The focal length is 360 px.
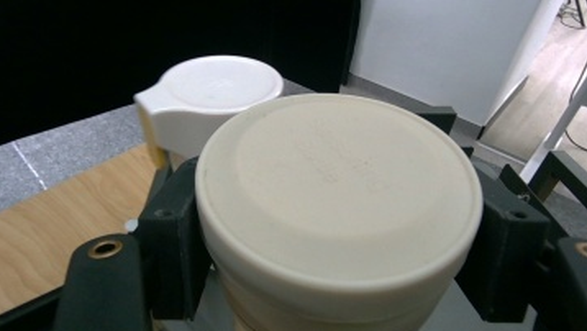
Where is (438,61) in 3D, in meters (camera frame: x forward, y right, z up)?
(1.758, 0.719, 0.518)

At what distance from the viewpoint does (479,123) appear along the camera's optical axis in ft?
5.934

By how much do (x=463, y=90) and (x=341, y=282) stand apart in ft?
6.413

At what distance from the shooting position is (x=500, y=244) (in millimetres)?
67

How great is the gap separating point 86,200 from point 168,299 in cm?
41.2

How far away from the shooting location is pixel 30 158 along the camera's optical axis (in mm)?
1445

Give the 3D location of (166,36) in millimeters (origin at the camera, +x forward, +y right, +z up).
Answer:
(1182, -426, 432)

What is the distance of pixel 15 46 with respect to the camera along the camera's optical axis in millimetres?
923

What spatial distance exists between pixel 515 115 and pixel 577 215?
76.4cm

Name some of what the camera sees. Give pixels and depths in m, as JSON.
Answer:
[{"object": "white-lidded jar", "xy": [212, 100], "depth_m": 0.155}]

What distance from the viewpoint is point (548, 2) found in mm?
1584

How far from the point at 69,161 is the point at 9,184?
0.691 feet

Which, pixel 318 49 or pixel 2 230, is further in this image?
pixel 318 49

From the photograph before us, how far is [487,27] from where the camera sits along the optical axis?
5.164 ft

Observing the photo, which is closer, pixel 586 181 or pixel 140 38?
pixel 586 181

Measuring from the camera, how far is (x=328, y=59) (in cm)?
146.4

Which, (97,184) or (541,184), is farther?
(97,184)

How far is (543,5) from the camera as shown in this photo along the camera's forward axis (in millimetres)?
1524
